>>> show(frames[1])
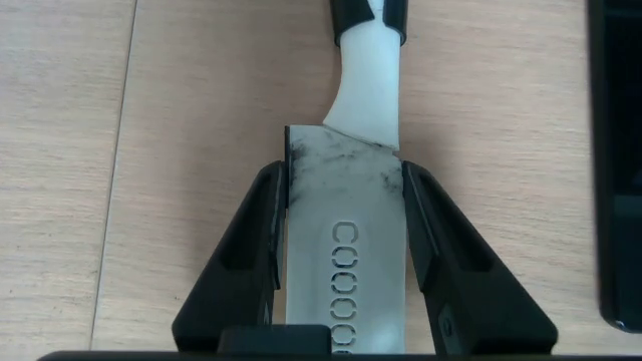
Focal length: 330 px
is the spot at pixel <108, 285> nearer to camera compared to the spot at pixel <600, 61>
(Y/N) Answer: Y
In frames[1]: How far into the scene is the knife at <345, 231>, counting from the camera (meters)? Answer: 0.116 m
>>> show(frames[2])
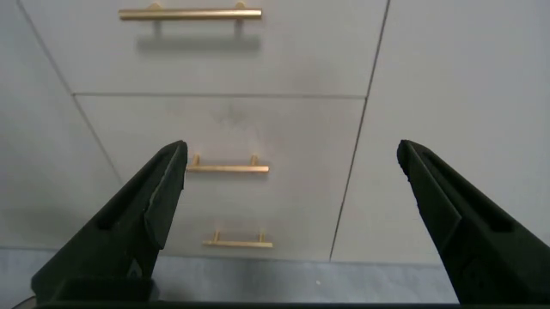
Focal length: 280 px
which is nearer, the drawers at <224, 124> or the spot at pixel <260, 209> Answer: the drawers at <224, 124>
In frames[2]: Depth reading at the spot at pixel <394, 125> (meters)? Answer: 0.369 m
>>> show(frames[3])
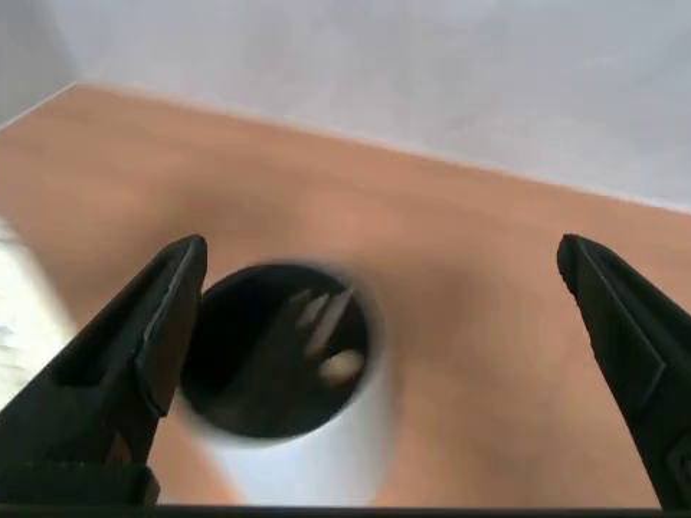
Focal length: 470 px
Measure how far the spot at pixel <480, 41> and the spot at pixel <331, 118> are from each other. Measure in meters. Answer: 0.292 m
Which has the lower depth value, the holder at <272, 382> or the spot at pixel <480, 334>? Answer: the holder at <272, 382>
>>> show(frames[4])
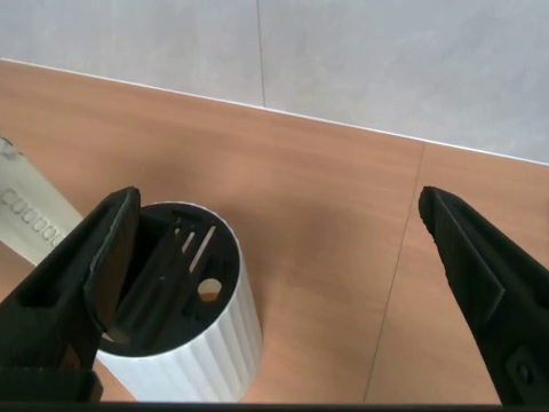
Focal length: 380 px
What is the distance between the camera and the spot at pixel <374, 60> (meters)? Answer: 0.608 m
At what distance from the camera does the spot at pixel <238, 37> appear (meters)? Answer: 0.673 m
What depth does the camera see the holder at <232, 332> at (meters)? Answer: 0.314 m
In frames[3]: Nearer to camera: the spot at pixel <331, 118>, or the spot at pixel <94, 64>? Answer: the spot at pixel <331, 118>
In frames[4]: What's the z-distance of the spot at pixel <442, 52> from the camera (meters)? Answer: 0.560 m
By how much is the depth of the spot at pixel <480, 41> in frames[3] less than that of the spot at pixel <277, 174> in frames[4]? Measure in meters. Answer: 0.089 m
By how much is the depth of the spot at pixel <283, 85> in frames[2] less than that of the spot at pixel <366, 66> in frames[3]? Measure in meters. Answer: 0.366 m
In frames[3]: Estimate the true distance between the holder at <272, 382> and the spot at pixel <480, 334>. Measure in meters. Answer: 0.320 m
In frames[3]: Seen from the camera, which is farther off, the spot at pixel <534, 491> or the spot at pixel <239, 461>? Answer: the spot at pixel <534, 491>
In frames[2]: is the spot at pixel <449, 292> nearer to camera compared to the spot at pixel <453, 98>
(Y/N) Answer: N
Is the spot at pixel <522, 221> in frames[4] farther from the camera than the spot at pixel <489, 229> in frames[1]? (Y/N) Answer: Y
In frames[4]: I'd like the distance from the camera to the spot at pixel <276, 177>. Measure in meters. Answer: 0.676 m
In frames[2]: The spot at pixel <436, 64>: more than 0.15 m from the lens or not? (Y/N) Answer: Y
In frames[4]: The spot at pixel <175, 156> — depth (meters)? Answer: 0.731 m
